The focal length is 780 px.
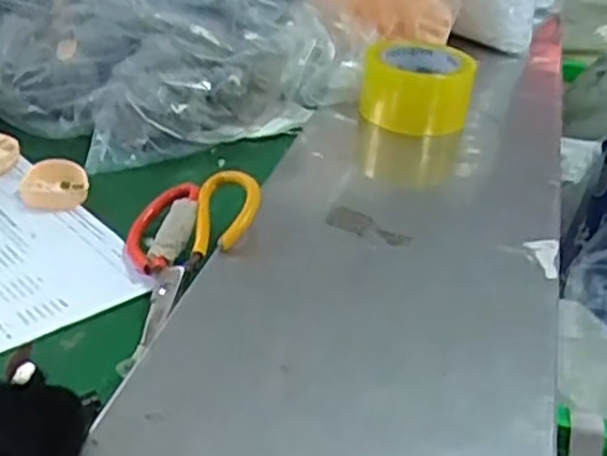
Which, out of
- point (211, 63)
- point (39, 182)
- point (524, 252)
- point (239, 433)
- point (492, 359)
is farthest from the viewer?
point (211, 63)

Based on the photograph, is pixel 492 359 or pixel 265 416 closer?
pixel 265 416

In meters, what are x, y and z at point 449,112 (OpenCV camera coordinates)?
(0.148, -0.118, 0.801)

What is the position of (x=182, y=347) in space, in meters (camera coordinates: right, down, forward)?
(-0.073, 0.073, 0.473)

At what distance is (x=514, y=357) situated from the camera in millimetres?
491

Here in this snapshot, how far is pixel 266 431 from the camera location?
0.43 meters

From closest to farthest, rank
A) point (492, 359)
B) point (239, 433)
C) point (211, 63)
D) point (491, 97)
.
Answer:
point (239, 433) → point (492, 359) → point (211, 63) → point (491, 97)

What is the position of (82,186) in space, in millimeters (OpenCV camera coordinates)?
(-187, -35, 657)

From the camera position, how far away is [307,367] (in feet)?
1.53

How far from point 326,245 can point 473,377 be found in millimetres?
153

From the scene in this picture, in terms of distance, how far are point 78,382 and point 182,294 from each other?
3.46 inches

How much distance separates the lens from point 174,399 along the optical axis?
17.03 inches

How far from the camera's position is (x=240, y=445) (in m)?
0.41

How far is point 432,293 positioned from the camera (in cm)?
53.6

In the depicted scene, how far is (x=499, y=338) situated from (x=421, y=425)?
0.10 meters

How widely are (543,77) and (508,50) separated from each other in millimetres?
75

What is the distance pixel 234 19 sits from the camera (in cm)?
75.3

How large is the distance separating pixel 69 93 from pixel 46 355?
0.31m

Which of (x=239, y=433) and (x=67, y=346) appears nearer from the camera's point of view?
(x=239, y=433)

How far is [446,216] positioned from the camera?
0.62 m

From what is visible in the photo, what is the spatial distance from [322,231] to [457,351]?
0.15 m

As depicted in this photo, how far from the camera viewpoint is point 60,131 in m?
0.74

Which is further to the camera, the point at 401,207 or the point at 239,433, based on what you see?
the point at 401,207
